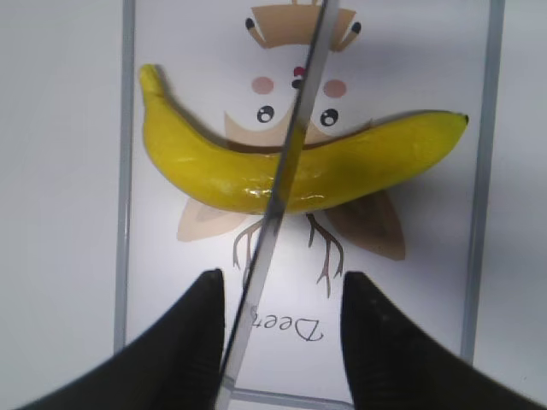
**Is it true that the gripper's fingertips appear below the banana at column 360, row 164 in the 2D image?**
yes

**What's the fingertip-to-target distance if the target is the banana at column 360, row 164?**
approx. 11.7 centimetres

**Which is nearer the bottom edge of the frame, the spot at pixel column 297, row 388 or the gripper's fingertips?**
the spot at pixel column 297, row 388

